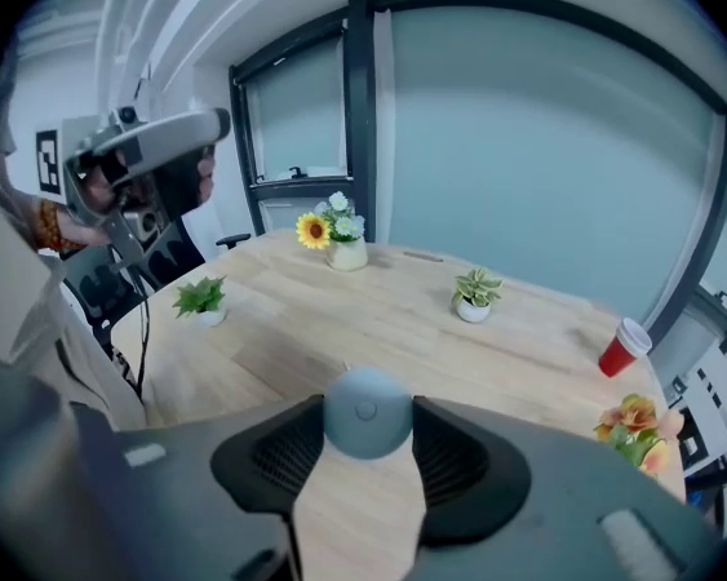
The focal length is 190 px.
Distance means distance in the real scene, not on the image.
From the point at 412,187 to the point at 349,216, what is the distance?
20.28 inches

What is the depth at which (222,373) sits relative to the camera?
258mm

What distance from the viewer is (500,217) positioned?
683mm

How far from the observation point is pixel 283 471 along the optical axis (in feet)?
0.199

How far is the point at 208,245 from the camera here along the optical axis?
126.6 centimetres

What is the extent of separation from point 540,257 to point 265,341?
1.026 metres

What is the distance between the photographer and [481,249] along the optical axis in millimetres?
794

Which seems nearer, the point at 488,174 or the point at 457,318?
the point at 457,318

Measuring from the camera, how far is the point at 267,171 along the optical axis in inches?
44.73

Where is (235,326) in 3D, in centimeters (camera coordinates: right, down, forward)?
(-25.6, 6.8, 34.7)

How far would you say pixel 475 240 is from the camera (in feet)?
2.582

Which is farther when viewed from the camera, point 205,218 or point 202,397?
point 205,218

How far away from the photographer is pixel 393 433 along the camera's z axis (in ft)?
0.306

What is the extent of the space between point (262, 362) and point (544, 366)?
18.35 inches

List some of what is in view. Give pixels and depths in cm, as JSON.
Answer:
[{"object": "wooden table", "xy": [381, 318], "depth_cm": 35.6}, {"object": "small round blue-grey tape measure", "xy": [368, 412], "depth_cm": 9.7}]

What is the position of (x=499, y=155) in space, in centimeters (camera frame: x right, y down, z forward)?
(50.4, -51.8, 56.6)

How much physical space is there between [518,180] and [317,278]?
81.5 cm

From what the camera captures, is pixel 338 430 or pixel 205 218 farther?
pixel 205 218
